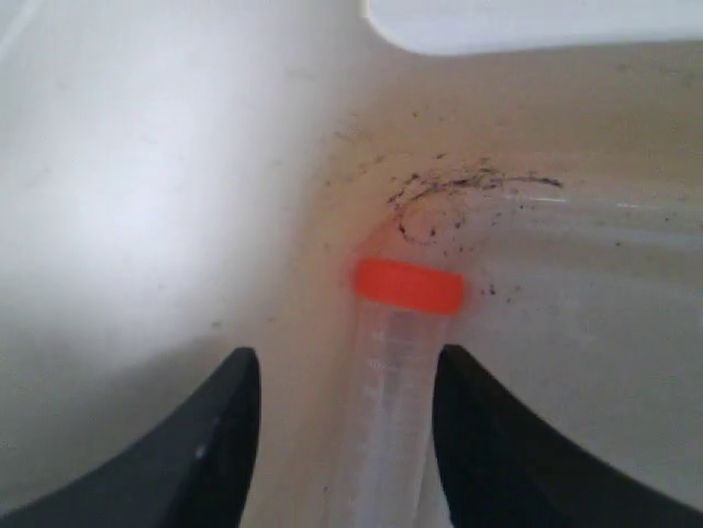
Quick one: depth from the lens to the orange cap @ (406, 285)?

16.3 centimeters

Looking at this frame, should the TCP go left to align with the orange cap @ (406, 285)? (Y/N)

N

